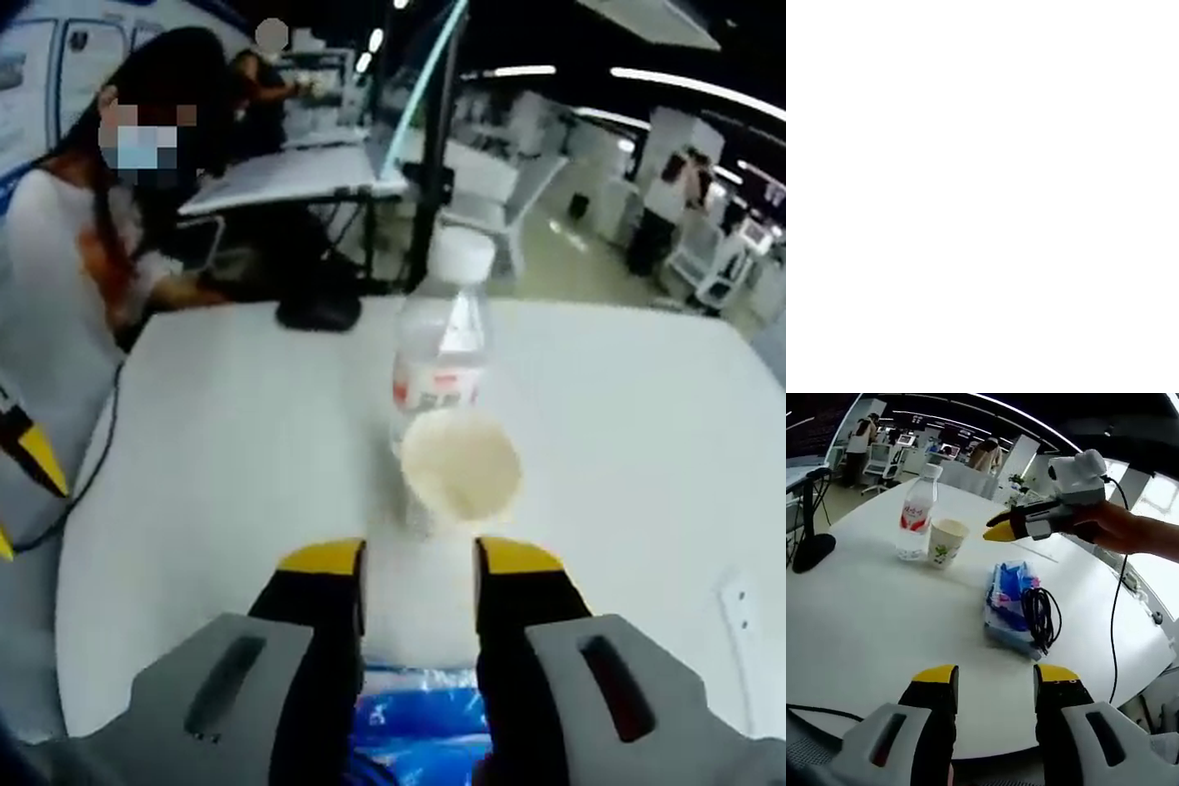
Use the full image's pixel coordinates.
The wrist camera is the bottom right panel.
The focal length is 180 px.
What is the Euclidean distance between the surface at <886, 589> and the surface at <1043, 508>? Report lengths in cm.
26 cm
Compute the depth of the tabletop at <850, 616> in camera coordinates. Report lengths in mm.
180 mm
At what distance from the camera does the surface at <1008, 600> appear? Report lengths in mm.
301 mm
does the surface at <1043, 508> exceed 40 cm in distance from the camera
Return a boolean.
false
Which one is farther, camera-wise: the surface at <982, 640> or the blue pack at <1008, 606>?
the blue pack at <1008, 606>
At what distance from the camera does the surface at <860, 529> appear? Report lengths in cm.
31 cm
